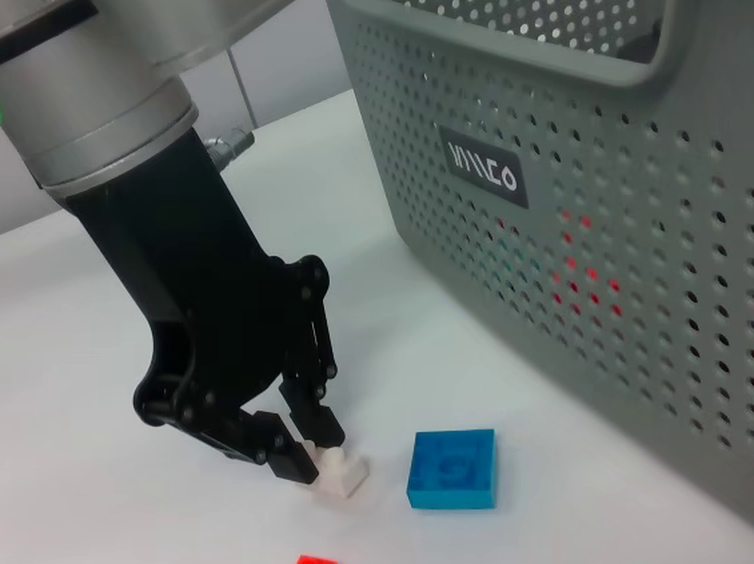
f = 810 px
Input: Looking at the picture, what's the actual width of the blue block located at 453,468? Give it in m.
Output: Around 0.032 m
